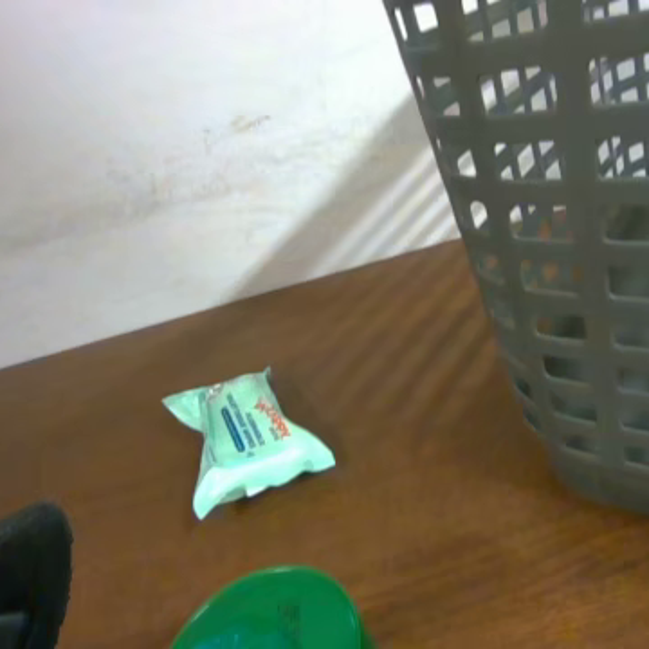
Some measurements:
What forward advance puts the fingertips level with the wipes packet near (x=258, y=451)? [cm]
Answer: 21.5 centimetres
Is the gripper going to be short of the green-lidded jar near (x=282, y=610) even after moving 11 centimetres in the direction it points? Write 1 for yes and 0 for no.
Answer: 0
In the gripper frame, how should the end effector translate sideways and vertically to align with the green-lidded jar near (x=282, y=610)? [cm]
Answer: Left 3.6 centimetres, then down 9.4 centimetres
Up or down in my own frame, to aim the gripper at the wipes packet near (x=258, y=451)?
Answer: Down
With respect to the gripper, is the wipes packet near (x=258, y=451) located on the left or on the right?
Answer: Left
